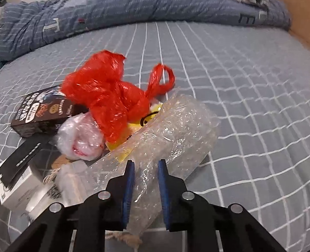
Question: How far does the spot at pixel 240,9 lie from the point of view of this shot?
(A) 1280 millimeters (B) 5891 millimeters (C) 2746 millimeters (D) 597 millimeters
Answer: (D)

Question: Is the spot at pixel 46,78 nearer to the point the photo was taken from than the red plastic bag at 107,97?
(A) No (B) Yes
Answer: (A)

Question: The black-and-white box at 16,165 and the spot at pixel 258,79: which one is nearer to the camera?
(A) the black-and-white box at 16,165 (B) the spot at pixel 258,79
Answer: (A)

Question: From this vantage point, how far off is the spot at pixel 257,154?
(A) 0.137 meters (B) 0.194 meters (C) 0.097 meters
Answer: (B)

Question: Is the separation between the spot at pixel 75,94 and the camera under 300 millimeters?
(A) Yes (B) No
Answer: (A)

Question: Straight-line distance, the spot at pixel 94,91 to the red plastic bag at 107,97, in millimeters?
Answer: 17 millimeters

